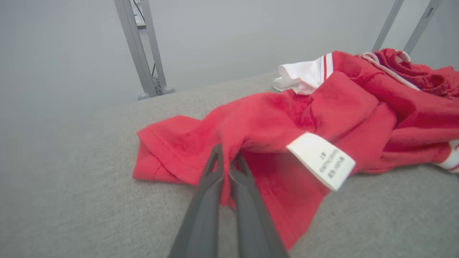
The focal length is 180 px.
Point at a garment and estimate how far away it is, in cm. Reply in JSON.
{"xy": [381, 137], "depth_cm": 13.8}
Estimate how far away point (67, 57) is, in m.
0.379
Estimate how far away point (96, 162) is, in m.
0.163
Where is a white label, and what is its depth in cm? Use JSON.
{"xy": [329, 163], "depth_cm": 9.2}
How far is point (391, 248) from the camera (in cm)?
11.1
